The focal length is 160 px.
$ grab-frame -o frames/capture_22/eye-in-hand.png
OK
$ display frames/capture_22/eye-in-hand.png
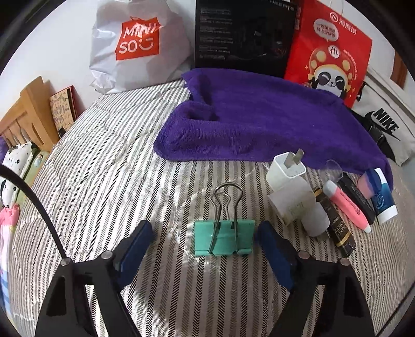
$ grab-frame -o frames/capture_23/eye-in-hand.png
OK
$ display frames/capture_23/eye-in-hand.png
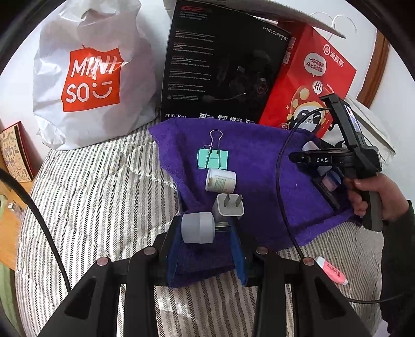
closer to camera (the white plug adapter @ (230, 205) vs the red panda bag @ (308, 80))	the white plug adapter
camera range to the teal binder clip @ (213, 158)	0.217 meters
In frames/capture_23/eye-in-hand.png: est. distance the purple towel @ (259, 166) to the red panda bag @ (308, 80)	0.223 meters
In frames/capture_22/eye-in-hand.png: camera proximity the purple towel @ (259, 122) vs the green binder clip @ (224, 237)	the green binder clip
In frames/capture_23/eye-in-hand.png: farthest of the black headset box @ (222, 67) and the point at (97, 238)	the black headset box @ (222, 67)
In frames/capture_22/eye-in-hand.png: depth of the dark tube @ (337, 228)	0.104 meters
